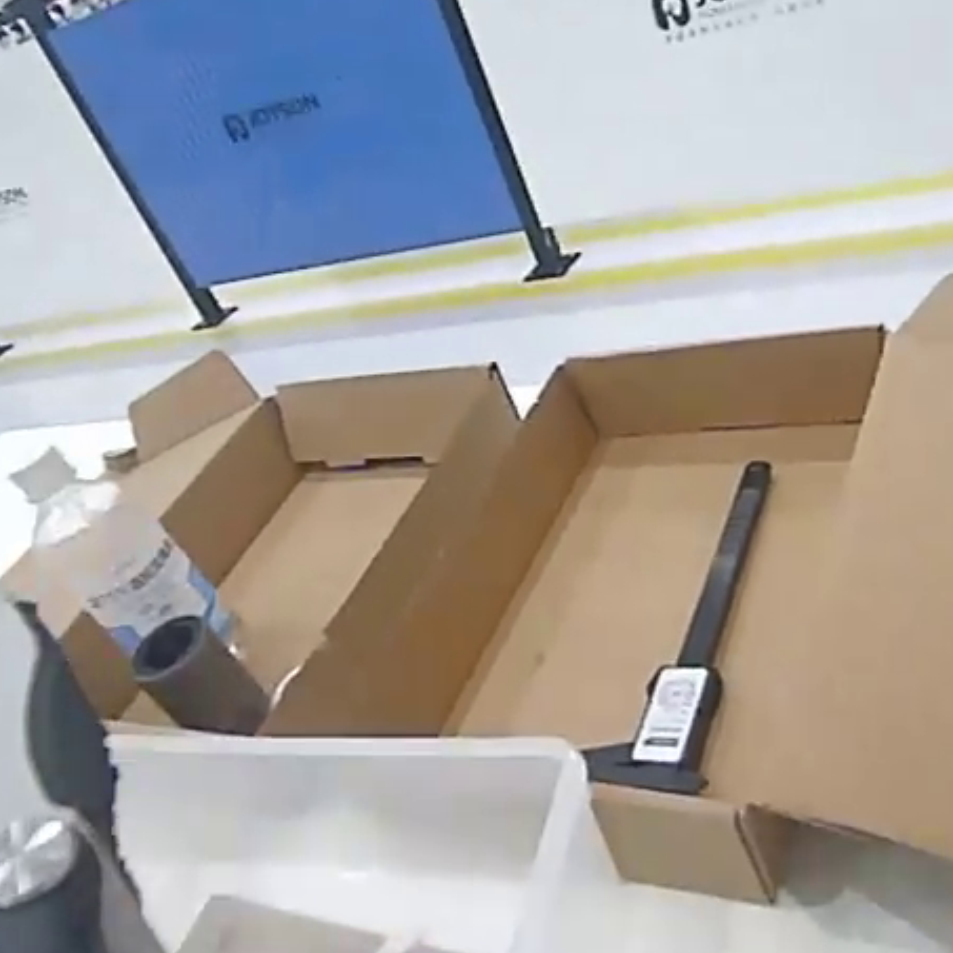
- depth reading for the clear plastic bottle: 571 mm
